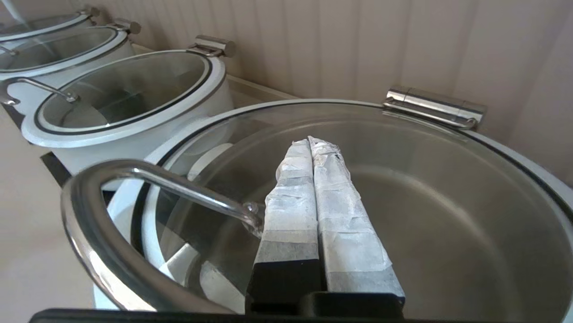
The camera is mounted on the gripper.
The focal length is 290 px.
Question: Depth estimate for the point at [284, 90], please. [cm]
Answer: About 64.2 cm from the camera.

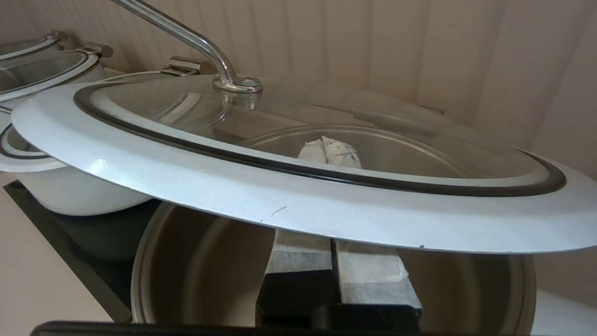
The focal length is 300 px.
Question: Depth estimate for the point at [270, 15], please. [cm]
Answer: About 51.2 cm from the camera.

